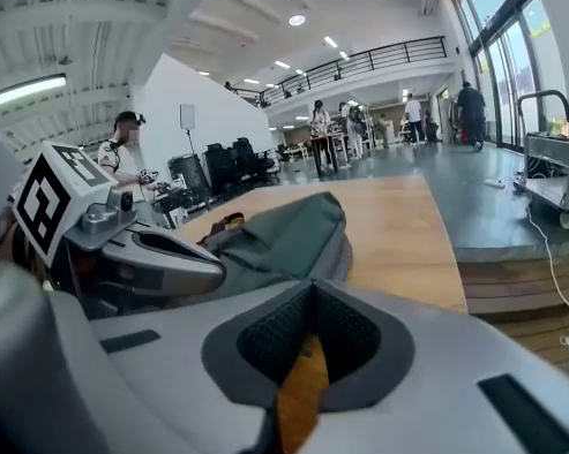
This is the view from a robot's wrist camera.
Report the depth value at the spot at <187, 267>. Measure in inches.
5.3
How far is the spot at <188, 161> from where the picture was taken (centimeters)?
307.6
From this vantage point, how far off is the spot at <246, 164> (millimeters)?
3765
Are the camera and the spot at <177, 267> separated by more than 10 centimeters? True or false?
True.
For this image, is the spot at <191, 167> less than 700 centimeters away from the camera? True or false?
True.
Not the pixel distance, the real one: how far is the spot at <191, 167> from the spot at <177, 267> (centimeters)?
365.7
